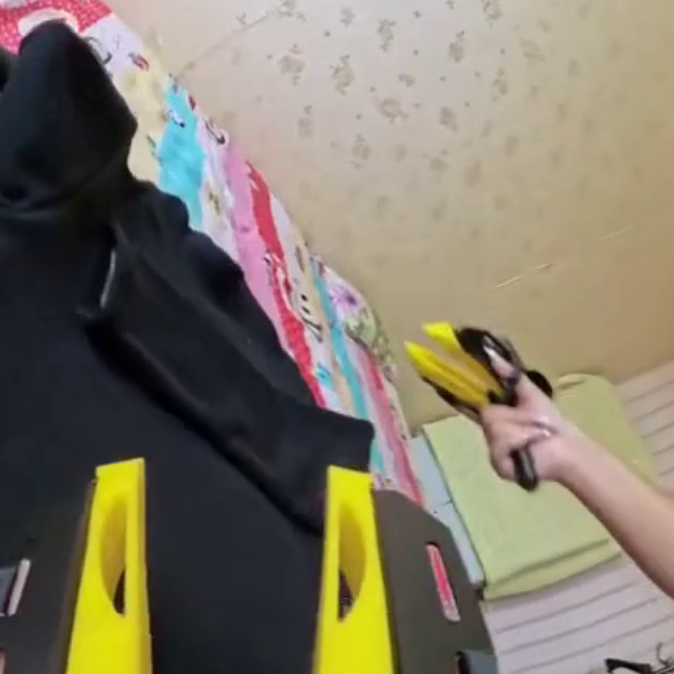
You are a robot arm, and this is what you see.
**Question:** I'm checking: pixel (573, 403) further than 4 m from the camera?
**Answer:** No

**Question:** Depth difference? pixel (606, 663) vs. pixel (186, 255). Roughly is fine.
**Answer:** 1.3 m

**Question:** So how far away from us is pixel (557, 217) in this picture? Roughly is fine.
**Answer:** 1.7 m

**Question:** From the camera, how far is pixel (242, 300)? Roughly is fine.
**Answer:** 0.5 m

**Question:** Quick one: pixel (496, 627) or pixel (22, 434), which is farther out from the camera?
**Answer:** Pixel (496, 627)

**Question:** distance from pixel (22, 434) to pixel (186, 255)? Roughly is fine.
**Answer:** 0.3 m

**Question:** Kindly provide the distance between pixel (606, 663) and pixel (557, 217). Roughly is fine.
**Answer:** 2.2 m

